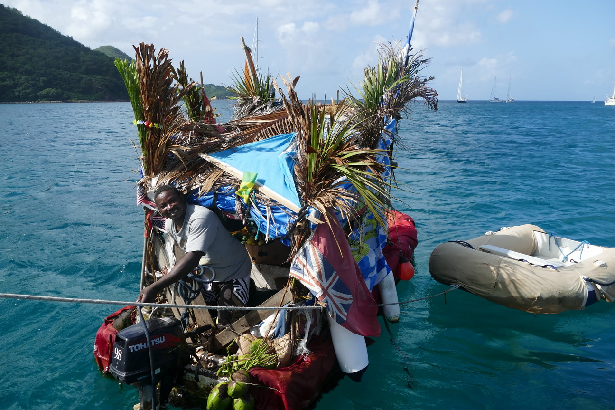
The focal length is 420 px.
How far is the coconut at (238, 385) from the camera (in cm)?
413.3
